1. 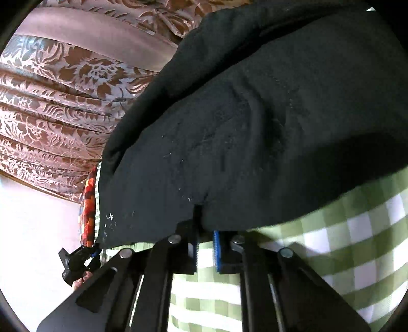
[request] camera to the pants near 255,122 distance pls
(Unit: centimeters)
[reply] 10.0 cm
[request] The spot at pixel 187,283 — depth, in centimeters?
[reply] 11.2 cm
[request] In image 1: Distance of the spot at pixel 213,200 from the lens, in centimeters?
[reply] 11.6 cm
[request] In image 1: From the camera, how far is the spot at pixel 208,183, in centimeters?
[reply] 12.3 cm
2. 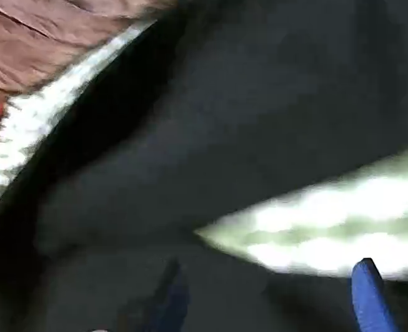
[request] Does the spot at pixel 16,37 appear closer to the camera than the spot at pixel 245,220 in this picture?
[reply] nope
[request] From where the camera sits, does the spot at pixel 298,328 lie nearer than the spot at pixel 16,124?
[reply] yep
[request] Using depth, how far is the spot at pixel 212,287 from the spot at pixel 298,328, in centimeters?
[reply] 5.3 cm
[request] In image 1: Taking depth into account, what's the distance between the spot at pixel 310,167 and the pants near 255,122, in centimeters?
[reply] 4.9 cm
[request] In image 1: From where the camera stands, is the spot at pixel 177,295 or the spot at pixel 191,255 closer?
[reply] the spot at pixel 191,255
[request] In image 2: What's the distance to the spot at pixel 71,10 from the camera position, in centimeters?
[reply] 44.4 cm
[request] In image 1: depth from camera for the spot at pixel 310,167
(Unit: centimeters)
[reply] 7.0 cm
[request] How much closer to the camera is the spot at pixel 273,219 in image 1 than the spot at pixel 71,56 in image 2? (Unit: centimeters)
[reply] 47.7 cm
